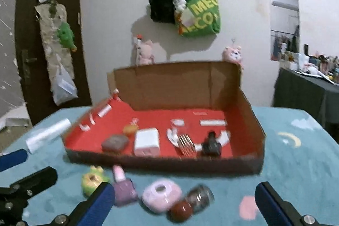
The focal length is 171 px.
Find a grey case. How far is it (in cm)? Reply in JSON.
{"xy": [115, 143], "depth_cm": 31.2}
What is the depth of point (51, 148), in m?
0.341
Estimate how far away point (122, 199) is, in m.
0.206
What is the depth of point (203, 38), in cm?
121.0
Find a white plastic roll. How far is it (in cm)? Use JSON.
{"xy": [49, 135], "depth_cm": 35.9}
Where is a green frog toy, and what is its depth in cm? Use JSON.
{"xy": [92, 180], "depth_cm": 21.2}
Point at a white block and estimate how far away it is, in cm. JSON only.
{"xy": [147, 146], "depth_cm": 28.7}
